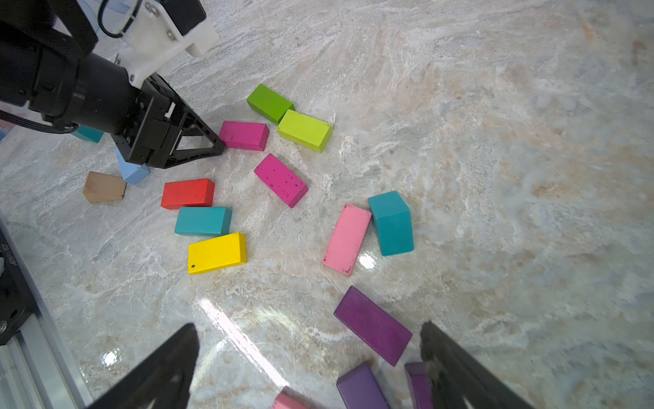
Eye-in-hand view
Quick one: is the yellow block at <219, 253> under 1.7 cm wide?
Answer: no
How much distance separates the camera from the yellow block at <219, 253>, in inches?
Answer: roughly 9.5 in
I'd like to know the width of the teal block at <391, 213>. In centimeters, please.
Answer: roughly 3.1 cm
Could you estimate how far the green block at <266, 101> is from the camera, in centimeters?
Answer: roughly 29.0 cm
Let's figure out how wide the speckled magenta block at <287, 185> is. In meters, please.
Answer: roughly 0.028 m
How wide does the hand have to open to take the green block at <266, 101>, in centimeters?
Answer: roughly 3.2 cm
